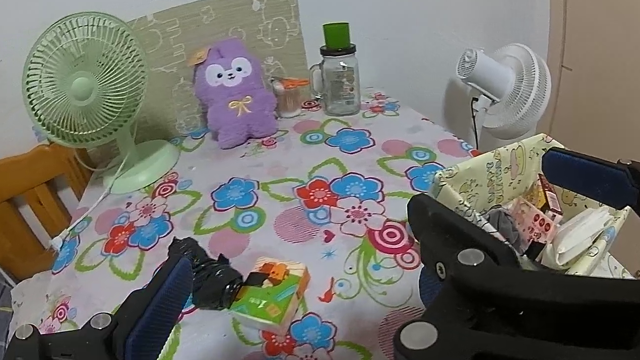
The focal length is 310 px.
Q1. If motion from the green desk fan at (84, 74)'s position to the purple plush toy at (241, 108)'s position continued one more equal step, would it end up to the right or left of the purple plush toy at (241, 108)?
A1. right

Q2. If you rotated the image a full 360 degrees, which side of the green desk fan at (84, 74) would the purple plush toy at (241, 108) be on, right or left?
A2. right

